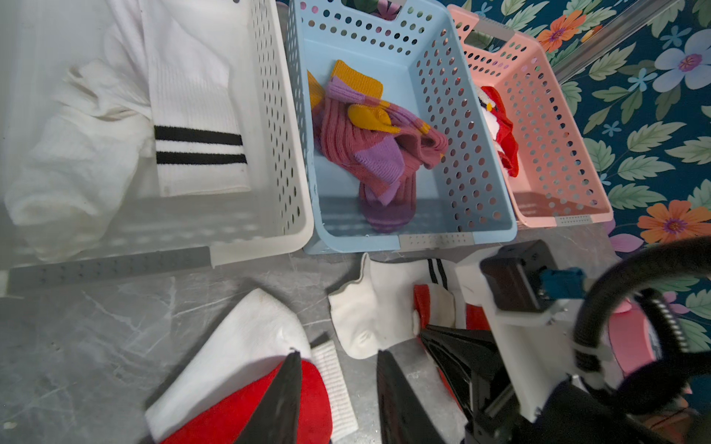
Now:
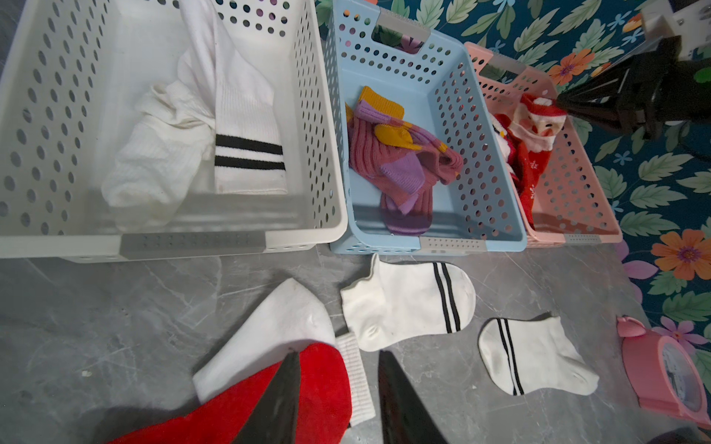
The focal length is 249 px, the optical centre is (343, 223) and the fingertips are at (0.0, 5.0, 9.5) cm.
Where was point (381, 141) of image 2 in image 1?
[355, 124]
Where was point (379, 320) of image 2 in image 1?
[372, 325]
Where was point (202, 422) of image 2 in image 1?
out of view
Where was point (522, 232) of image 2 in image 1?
[511, 218]
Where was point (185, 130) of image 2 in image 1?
[115, 123]
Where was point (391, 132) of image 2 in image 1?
[366, 113]
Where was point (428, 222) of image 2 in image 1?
[411, 211]
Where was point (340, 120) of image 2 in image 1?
[303, 102]
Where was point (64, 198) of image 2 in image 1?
out of view
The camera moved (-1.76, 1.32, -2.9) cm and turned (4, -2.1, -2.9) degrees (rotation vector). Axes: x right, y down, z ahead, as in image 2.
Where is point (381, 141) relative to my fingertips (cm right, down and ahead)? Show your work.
Same point in image 1: (355, 124)
Lens distortion: small
Corrected for the turn = (355, 124) rotated by (-4, 2.1, 2.9) degrees = (368, 144)
Disparity in x = 368 - 381 = -13 px
Pixels from centre = 368 - 343 = 25 px
Depth = (focal length * move right - pixels from centre * move ahead) / disparity = (249 * (-1.76) - 25 * (-2.9)) / (-13) = (-438.24 - (-72.5)) / (-13) = -365.74 / (-13) = 28.1 cm
Right of the camera ~ 4.2 cm
Down from the camera ~ -8.7 cm
From the fingertips = (right, down, depth) - fingertips = (4.2, -8.7, 28.1) - (0.0, 5.0, 9.5) = (4.2, -13.7, 18.6) cm
If I closed now, would that point be between the fingertips? no
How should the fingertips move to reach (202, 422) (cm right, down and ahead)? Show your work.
Same point in image 1: out of view, so can't triangulate
Depth ~ 18.0 cm
Right of the camera ~ -10.2 cm
Down from the camera ~ 13.6 cm
From the fingertips = (right, down, depth) - fingertips = (-10.2, 13.6, 18.0) - (0.0, 5.0, 9.5) = (-10.2, 8.6, 8.5) cm
If I closed now, would that point be between the fingertips? no
